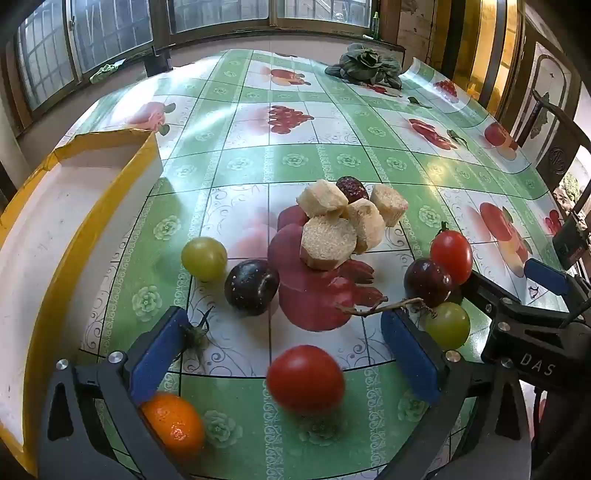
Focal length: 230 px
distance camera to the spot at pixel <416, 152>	21.4cm
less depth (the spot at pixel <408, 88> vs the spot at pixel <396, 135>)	the spot at pixel <396, 135>
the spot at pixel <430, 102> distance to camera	36.1cm
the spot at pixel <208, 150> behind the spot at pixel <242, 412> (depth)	12.5cm
